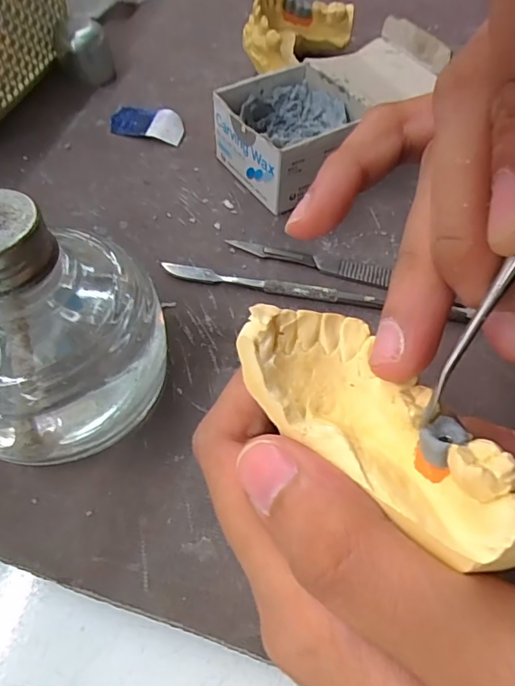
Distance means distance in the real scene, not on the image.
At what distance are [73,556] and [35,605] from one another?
0.055ft

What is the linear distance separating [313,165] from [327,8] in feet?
0.454

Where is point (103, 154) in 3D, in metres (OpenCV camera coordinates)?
(-0.080, -0.098, 0.252)

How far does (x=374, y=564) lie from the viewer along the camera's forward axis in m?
0.078

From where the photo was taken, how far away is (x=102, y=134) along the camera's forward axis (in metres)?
0.263

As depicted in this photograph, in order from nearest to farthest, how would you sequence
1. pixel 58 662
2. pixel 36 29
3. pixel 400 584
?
pixel 400 584
pixel 58 662
pixel 36 29

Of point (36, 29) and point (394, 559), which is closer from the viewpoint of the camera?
point (394, 559)

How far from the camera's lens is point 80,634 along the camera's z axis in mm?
137

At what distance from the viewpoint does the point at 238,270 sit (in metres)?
0.212

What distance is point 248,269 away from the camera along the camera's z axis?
213mm

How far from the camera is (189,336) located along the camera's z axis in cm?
19.2

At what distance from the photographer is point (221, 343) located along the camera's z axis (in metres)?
0.190

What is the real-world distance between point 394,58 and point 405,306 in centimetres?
21.6

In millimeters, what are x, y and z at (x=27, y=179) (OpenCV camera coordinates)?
(-114, -81, 242)

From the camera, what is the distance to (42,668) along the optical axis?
132 millimetres

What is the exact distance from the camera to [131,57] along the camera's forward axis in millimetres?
303

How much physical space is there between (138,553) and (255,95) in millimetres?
209

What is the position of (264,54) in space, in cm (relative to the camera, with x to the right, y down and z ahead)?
(0.4, -16.2, 27.2)

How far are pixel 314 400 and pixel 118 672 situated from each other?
0.096 metres

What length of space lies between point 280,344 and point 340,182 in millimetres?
39

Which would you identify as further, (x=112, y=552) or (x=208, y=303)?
(x=208, y=303)

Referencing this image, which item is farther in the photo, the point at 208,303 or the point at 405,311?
the point at 208,303

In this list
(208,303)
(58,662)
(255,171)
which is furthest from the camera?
(255,171)
